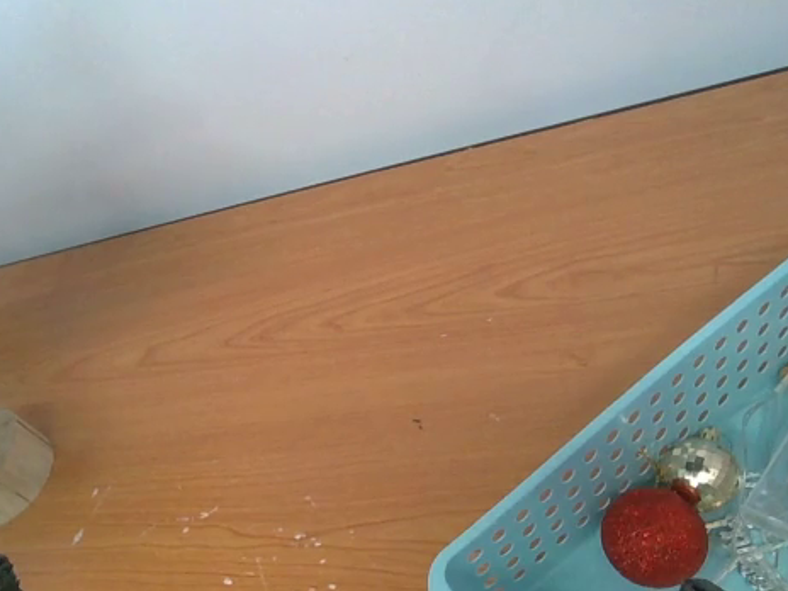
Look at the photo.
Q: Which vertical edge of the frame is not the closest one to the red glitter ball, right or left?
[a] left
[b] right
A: [a]
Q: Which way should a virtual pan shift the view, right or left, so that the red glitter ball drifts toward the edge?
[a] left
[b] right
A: [a]
